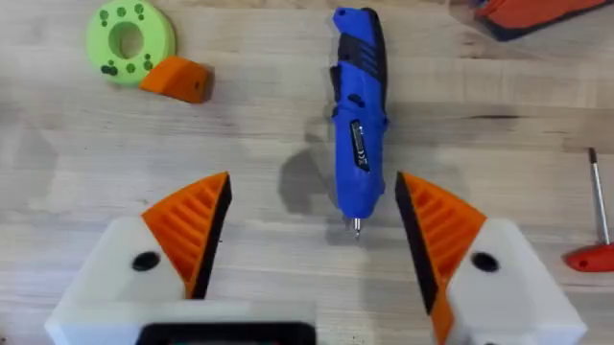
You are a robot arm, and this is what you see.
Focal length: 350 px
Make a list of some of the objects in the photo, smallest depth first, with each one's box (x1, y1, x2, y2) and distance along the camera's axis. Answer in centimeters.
1. orange plastic part: [139, 56, 209, 104], 31.9 cm
2. blue electric screwdriver: [330, 8, 388, 239], 32.9 cm
3. orange plastic part: [563, 244, 614, 272], 35.2 cm
4. green plastic ring: [86, 0, 176, 85], 35.8 cm

